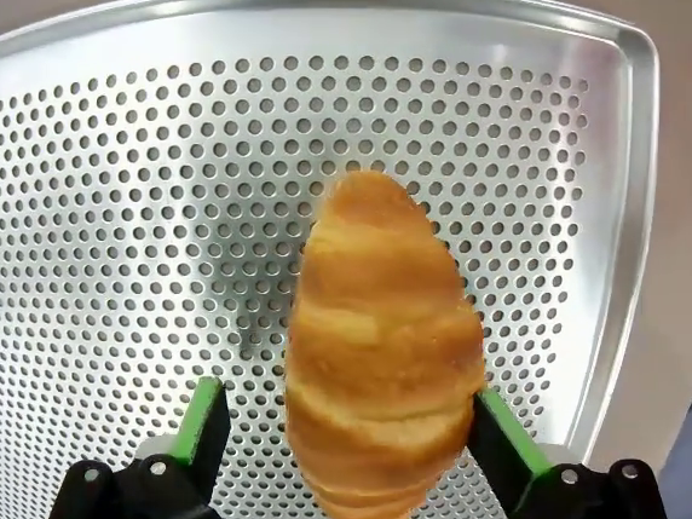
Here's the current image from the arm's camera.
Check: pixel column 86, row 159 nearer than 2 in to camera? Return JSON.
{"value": false}
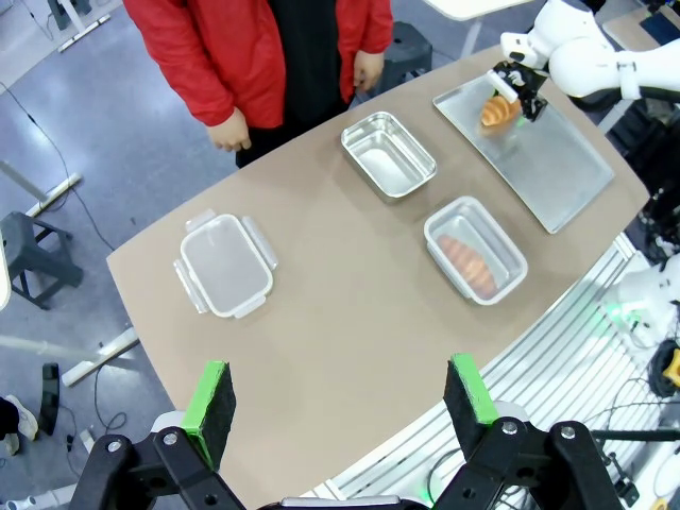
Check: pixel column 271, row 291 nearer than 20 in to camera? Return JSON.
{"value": false}
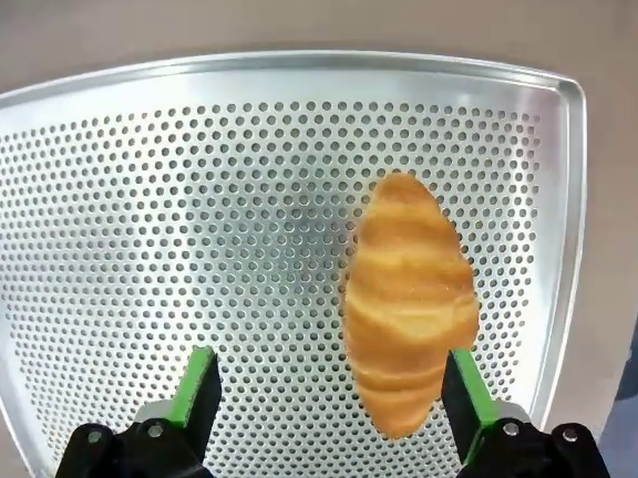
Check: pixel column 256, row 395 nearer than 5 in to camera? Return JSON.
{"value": false}
